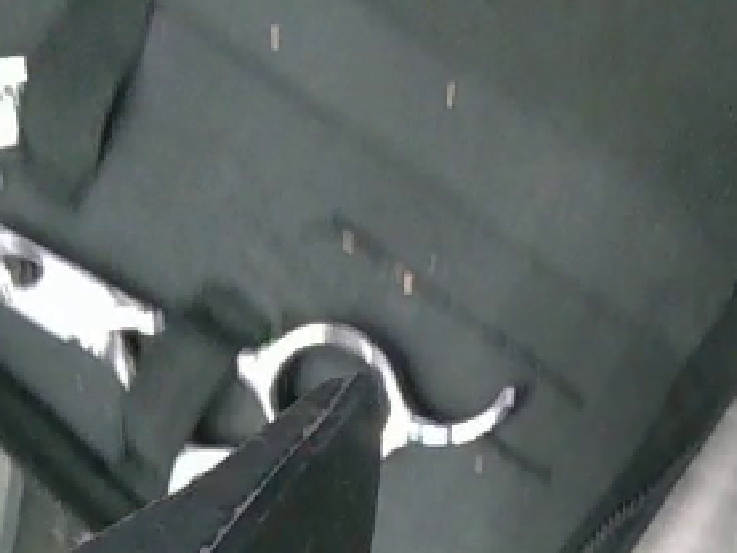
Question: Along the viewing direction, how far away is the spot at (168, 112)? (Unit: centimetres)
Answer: 22.5 centimetres

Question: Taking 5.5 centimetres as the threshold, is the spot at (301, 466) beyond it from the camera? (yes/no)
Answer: Yes

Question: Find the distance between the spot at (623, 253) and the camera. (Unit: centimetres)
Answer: 18.3 centimetres

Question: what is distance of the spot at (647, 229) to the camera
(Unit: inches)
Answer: 7.1 inches

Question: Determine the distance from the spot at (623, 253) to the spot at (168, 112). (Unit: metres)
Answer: 0.091 metres

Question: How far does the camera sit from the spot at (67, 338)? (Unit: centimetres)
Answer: 23.8 centimetres

